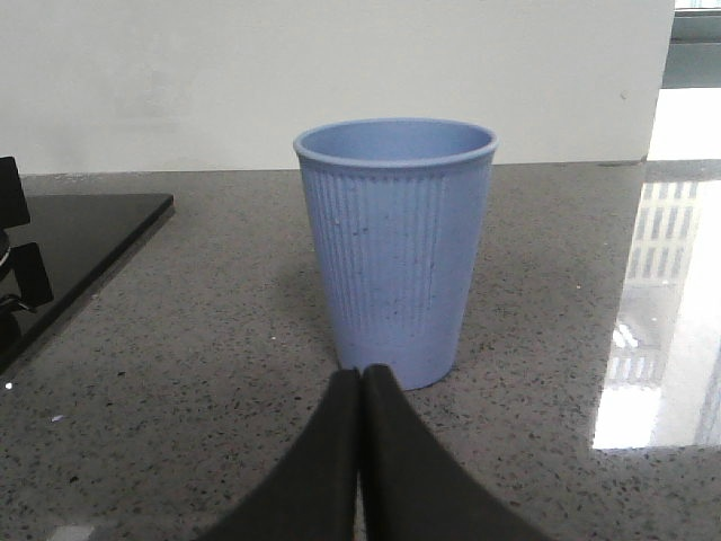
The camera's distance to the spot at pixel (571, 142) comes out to 54.4 cm.
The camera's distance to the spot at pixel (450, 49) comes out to 50.9 cm.
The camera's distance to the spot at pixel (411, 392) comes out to 23.9 cm.
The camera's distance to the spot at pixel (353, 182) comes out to 19.3 cm.
